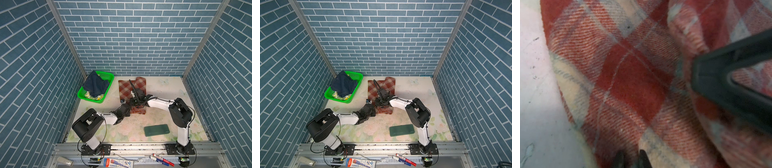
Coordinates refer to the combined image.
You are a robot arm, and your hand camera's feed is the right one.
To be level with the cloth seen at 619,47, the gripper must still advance 4.1 centimeters.
